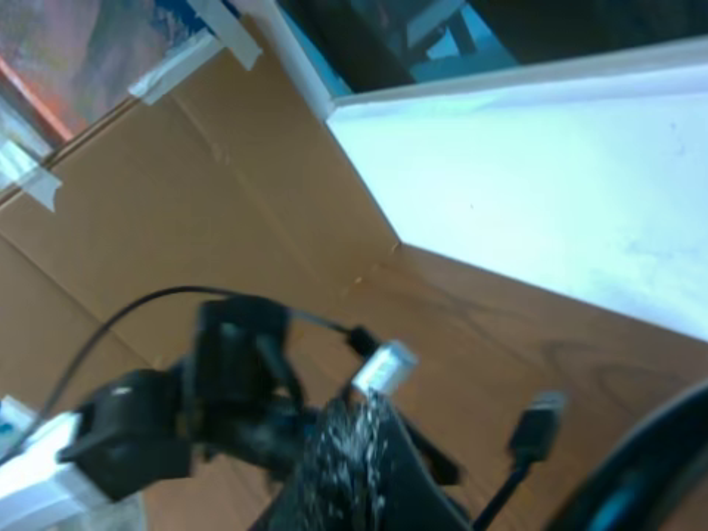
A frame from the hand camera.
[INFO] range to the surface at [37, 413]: 0.90 meters
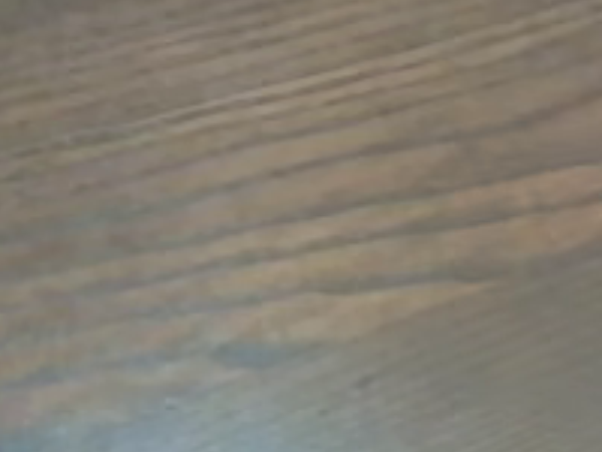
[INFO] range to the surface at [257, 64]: 0.34 meters
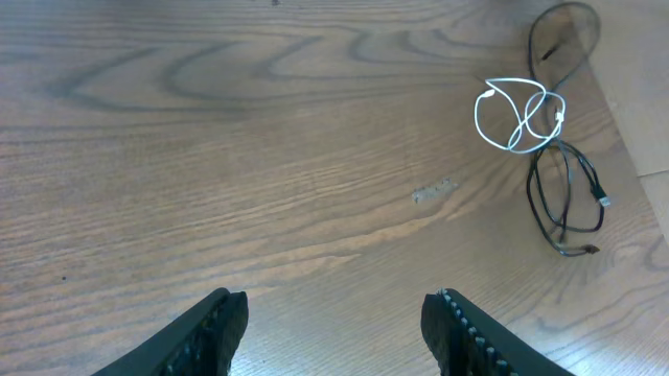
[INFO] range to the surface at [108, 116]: 0.33 meters
